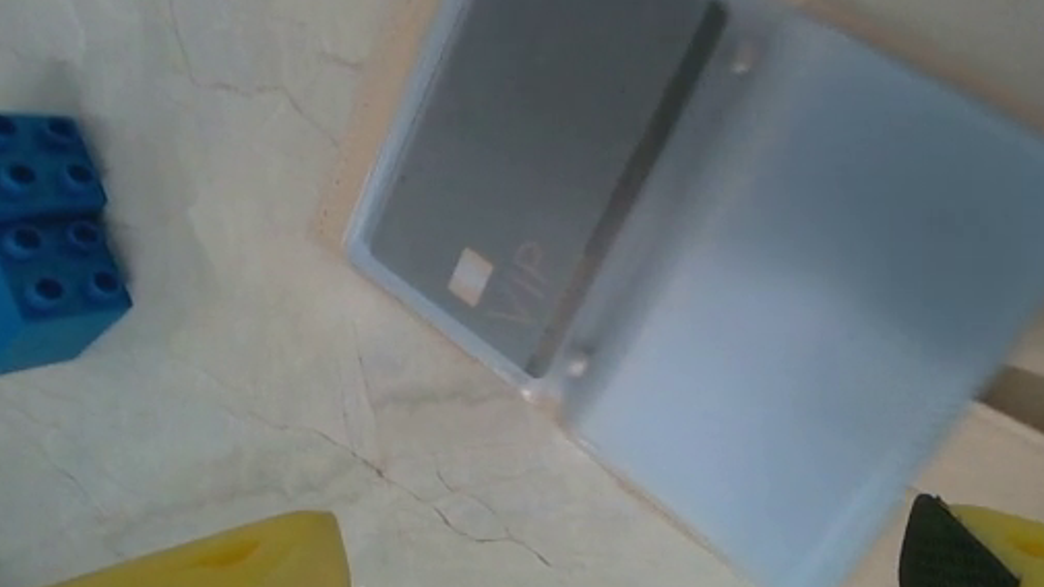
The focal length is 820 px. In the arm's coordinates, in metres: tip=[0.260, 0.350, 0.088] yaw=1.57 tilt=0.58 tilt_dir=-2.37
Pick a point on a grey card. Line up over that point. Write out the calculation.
Grey card: at (532, 160)
Going straight down, the gripper lands at: (769, 416)
Offset right in the image ≈ -0.050 m
Offset up in the image ≈ 0.049 m
Image right, in the arm's axes = (cos(yaw), sin(yaw)) = (cos(1.57), sin(1.57)) = (0.001, 1.000)
Image up, in the arm's axes = (-sin(yaw), cos(yaw)) = (-1.000, 0.001)
Move = offset right * image right + offset up * image up = -0.050 * (0.001, 1.000) + 0.049 * (-1.000, 0.001) = (-0.049, -0.050) m
New position = tip + move = (0.260, 0.350) + (-0.049, -0.050) = (0.211, 0.300) m
Length of the move = sqrt((-0.049)^2 + (-0.050)^2) = 0.070 m
Lined up before the move (within 0.02 m)? 0.070 >= 0.02, so no
